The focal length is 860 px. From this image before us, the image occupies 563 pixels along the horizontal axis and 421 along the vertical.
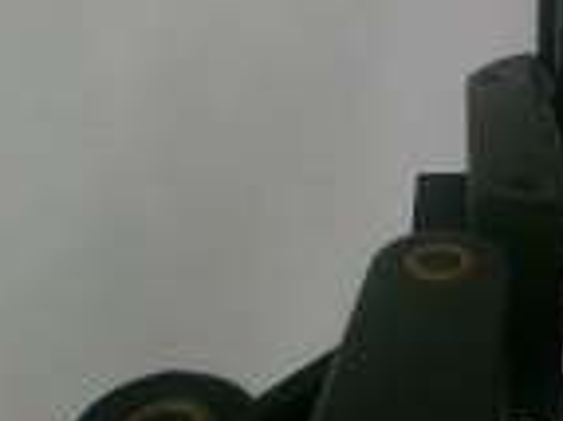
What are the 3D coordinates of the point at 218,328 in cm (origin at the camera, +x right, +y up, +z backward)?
(-1.2, -2.4, -18.8)

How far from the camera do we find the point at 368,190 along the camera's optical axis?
0.183m

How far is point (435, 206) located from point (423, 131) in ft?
0.314

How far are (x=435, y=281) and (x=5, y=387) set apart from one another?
5.70 inches

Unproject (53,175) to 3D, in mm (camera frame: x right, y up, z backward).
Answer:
(-46, 8, -194)

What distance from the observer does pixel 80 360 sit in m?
0.193

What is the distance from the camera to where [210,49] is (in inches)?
7.41

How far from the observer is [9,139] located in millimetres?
196

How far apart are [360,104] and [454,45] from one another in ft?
0.079

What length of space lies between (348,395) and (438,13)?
0.134 m

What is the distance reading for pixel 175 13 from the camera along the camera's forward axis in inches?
7.46

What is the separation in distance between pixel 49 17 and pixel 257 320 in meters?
0.078

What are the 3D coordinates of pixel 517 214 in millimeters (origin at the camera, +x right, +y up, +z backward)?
(21, 0, -76)

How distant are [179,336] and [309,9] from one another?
0.074 meters

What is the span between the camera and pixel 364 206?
0.183 meters

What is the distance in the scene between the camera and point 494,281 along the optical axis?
0.069 m

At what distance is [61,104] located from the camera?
0.636ft

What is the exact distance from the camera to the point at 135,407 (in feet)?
0.216
